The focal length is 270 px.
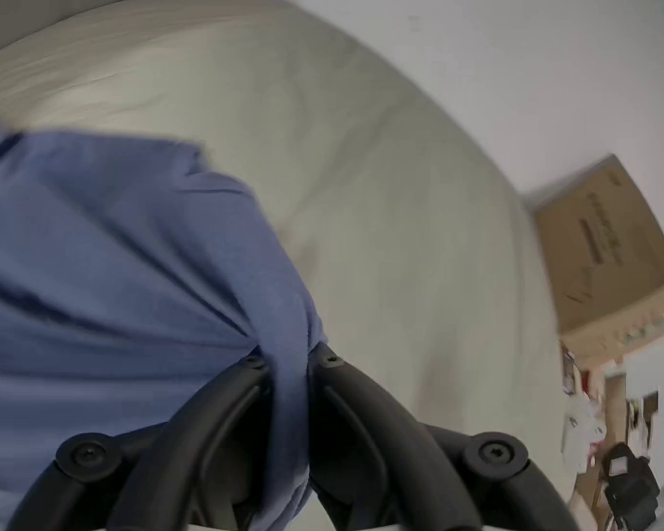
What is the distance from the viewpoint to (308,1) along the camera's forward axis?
586mm

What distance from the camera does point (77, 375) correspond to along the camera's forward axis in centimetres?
12.0

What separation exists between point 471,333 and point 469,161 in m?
0.572

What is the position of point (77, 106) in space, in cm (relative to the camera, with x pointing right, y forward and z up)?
(-25.2, 15.9, 15.5)

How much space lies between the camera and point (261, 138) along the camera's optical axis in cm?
28.1

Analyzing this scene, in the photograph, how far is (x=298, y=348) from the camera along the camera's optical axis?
0.109 m

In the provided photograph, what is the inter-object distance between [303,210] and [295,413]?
219mm

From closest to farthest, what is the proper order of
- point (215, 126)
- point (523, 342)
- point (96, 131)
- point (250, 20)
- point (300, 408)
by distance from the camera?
point (300, 408) < point (96, 131) < point (215, 126) < point (250, 20) < point (523, 342)

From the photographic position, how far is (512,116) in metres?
0.735

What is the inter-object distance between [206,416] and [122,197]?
0.189 metres

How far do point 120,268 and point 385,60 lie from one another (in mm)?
925

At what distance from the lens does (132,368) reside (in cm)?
14.6

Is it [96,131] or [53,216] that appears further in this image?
[96,131]

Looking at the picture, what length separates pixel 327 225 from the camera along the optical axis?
0.291 m

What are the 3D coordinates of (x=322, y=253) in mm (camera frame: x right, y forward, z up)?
(-10, 273, 12)

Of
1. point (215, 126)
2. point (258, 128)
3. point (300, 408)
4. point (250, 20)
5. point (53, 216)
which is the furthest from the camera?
point (250, 20)

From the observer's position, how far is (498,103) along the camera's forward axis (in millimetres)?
717

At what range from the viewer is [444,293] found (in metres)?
0.377

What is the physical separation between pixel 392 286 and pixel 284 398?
242 mm

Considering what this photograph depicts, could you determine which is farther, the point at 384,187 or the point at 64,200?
the point at 384,187

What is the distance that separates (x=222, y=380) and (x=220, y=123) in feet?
0.900

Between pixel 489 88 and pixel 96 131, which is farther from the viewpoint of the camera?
pixel 489 88

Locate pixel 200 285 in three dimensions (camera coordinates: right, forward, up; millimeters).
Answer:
(-91, 177, -16)
